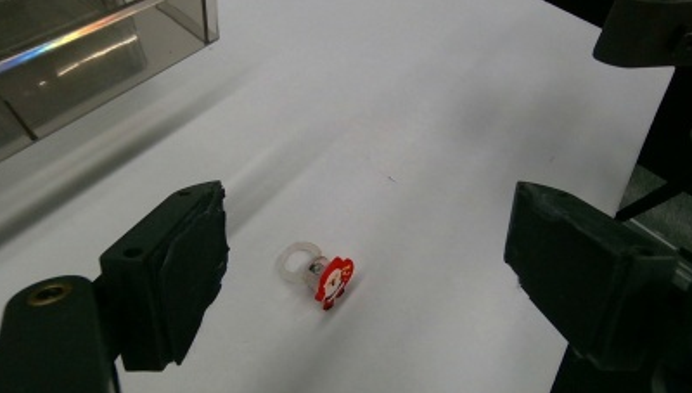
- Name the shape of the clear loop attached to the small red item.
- A round ring
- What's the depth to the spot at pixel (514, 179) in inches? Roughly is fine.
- ~9 inches
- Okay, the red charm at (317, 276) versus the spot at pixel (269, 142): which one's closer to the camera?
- The red charm at (317, 276)
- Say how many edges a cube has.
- A cube has 12 edges.
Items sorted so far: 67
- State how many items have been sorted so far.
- So far, 67 items have been sorted.
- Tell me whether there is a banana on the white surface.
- No, there is no banana on the white surface.
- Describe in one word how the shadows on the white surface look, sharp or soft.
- Soft
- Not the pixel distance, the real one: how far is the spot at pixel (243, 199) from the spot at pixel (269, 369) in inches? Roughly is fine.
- ~3 inches
